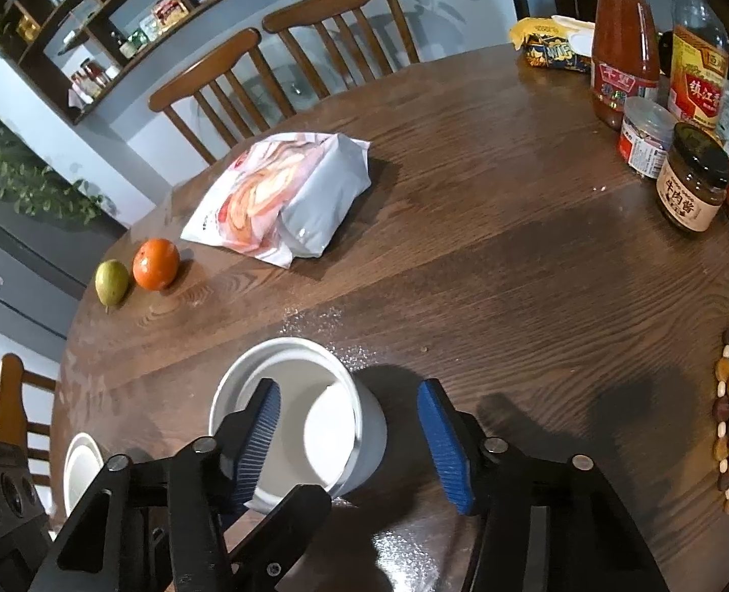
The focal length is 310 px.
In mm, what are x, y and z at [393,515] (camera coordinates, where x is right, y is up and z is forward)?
(18, -122, 142)

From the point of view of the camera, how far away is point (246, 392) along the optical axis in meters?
0.15

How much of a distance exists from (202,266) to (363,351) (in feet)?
0.71

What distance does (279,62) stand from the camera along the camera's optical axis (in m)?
0.89

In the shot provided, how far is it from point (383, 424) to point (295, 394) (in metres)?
0.06

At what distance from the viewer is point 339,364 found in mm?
129

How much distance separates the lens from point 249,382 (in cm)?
15.1

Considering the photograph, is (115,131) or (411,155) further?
(115,131)

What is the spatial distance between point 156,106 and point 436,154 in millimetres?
1025

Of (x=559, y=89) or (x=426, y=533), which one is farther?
(x=559, y=89)

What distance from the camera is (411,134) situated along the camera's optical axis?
0.922 feet

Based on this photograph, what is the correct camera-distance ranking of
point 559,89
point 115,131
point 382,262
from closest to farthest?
point 382,262 → point 559,89 → point 115,131

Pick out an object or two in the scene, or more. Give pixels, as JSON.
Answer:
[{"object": "white plate", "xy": [80, 469]}]

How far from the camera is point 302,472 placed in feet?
0.52

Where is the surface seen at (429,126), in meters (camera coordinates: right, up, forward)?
(0.067, 0.171, 0.278)

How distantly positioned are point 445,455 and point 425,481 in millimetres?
82

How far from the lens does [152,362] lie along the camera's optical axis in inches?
10.57

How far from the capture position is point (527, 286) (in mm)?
176
